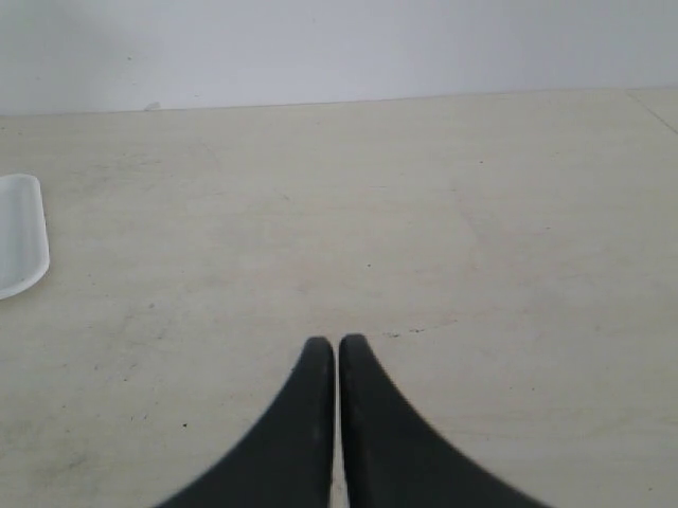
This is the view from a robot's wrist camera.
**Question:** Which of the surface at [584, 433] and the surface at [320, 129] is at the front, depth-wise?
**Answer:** The surface at [584, 433]

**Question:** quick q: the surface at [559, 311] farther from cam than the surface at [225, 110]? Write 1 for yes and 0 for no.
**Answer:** 0

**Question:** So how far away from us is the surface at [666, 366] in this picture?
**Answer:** Approx. 305 mm

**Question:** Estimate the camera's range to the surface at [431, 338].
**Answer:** Approx. 331 mm

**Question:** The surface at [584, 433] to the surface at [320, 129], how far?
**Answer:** Approx. 418 mm

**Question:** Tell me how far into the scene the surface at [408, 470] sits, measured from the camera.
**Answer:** Approx. 66 mm

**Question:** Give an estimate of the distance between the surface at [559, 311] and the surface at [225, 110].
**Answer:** Approx. 471 mm

